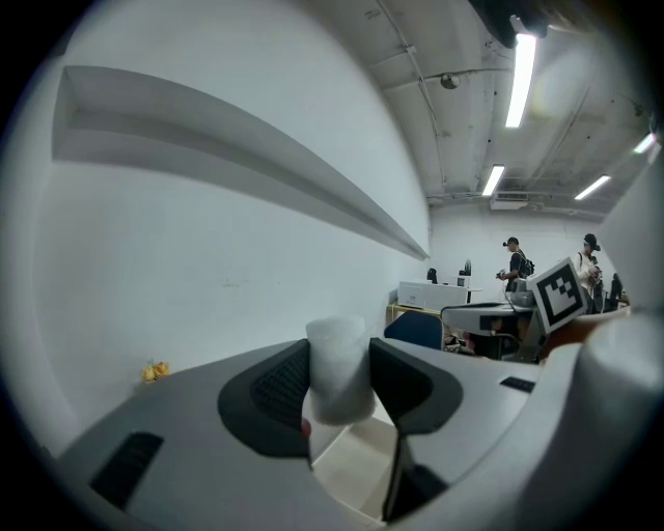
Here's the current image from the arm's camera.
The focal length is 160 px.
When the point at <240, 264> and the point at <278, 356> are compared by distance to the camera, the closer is the point at <278, 356>.
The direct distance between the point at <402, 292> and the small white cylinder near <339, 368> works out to 1.528 meters.
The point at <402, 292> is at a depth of 1.445 meters.
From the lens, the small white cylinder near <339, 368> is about 0.082 meters away.
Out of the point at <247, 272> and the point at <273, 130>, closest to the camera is the point at <273, 130>.
